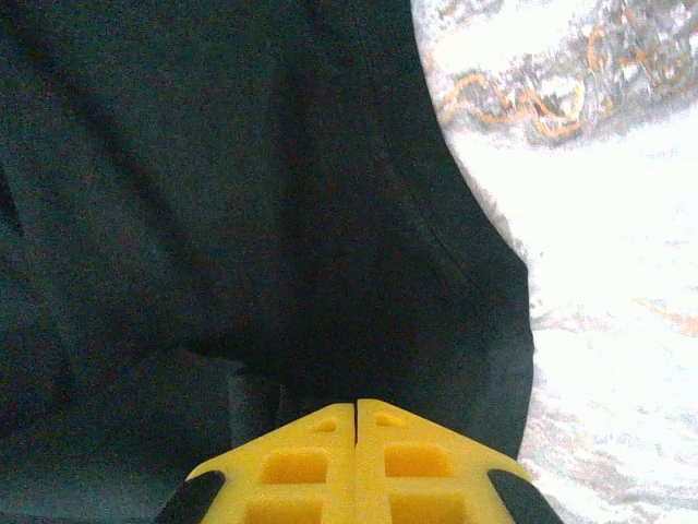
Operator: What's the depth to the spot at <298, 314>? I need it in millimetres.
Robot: approx. 202 millimetres
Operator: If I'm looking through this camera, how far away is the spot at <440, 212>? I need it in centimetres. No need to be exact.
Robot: approx. 17 centimetres
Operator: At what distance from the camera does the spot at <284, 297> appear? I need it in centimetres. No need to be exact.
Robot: approx. 20 centimetres
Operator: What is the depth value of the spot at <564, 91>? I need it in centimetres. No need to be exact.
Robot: approx. 15 centimetres
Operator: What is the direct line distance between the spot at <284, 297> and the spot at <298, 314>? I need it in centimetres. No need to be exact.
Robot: approx. 1 centimetre
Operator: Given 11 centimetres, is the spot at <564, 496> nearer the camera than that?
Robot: no
